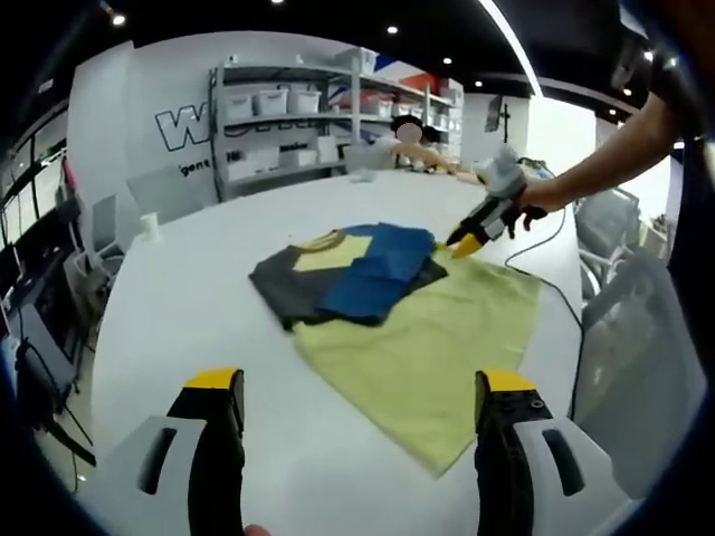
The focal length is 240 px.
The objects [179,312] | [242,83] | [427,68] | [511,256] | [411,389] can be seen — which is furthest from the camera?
[427,68]

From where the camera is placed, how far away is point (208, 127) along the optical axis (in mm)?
1770

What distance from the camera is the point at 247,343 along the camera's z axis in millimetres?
253

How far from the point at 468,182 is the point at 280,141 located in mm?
2249

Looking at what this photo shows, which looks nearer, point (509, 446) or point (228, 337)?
point (509, 446)

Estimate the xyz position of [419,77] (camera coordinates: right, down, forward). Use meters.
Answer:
(1.147, -3.774, 3.489)

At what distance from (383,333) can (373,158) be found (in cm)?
159.8

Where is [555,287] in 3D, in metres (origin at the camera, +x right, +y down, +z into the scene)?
(0.366, 0.038, 0.336)

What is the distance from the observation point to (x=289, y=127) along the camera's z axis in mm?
2440

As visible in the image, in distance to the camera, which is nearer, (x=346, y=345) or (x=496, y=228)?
(x=346, y=345)

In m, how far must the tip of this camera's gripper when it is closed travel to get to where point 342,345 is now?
0.135

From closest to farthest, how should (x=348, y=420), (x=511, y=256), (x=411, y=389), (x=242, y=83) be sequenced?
(x=348, y=420), (x=411, y=389), (x=511, y=256), (x=242, y=83)

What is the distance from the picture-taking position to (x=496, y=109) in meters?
1.527

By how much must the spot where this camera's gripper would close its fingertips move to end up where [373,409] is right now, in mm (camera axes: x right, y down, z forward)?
(13, 78, 64)

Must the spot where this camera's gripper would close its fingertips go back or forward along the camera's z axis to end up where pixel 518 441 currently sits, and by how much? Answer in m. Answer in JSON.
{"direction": "back", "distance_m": 0.077}

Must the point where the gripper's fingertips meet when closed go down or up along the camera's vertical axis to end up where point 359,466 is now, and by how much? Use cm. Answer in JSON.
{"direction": "down", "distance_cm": 10.8}

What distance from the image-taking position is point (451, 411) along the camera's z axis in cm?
17.9

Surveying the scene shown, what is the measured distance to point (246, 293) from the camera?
1.116ft

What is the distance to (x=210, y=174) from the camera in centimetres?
200.6

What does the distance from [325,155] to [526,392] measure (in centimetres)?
267.1

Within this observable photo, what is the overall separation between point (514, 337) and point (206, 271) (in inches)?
20.77

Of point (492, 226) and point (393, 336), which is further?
point (492, 226)

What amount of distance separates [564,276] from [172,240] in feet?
3.354

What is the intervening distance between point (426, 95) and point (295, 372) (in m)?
3.993

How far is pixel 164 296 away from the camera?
321mm

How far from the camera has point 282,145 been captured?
2.469 metres

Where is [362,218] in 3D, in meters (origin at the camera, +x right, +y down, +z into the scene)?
(0.002, -0.131, 0.624)
